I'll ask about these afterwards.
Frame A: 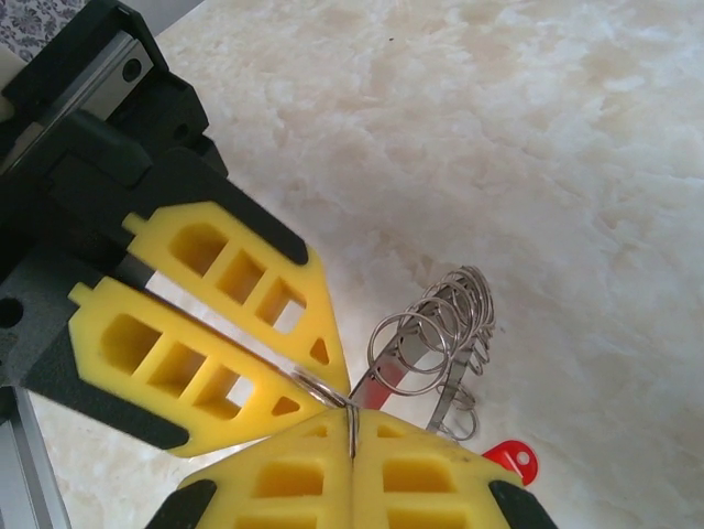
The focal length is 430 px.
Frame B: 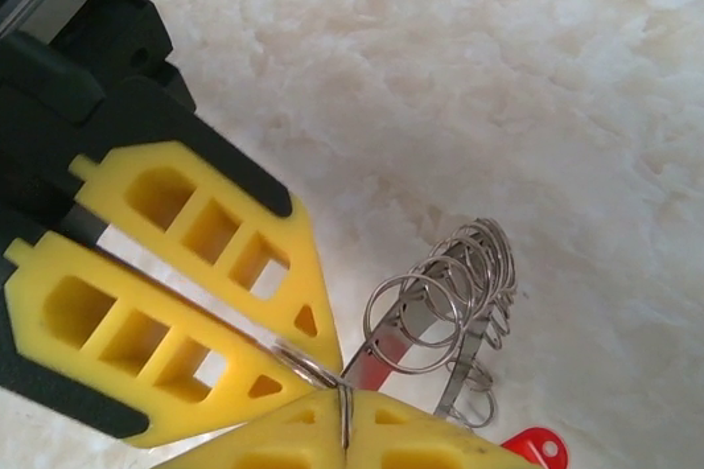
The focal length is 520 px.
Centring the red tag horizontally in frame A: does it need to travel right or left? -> left
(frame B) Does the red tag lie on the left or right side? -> right
